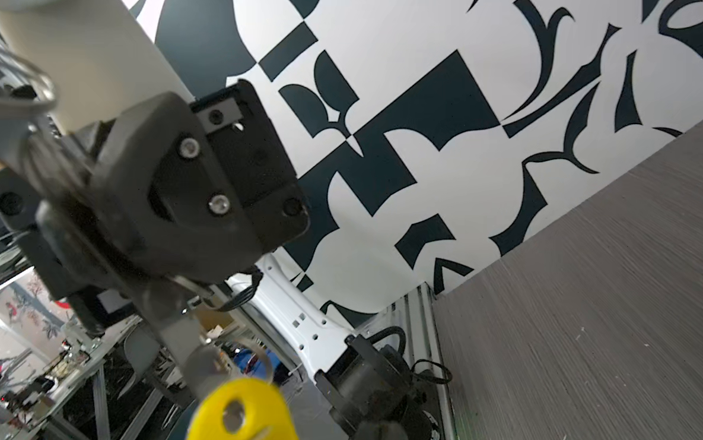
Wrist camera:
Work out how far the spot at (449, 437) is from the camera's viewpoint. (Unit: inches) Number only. 17.6
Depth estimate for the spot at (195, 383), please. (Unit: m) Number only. 0.102
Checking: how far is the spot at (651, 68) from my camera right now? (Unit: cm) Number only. 58.8
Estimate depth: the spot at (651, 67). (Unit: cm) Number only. 58.8
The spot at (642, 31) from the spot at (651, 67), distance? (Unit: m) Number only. 0.055
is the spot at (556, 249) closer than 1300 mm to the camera Yes.
